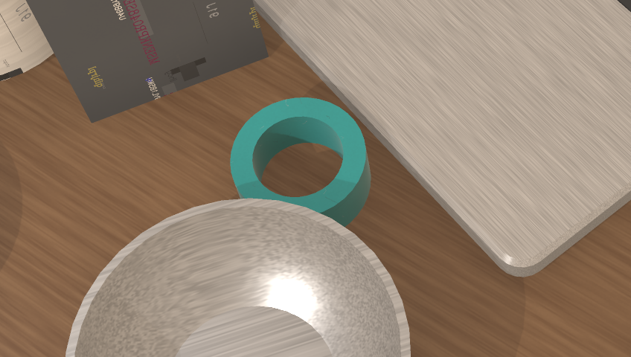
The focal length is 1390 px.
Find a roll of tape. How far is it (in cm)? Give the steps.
Pixel: (300, 129)
Edges: (236, 136), (370, 173)
Size in the image = sqrt((370 - 236)^2 + (173 - 136)^2) = 139 px
Real size: about 4.9 cm
Depth = focal length * real size / size in the image = 1390 * 4.9 / 139 = 49.0 cm
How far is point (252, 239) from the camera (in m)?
0.468
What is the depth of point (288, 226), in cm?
46.1
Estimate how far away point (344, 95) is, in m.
0.502
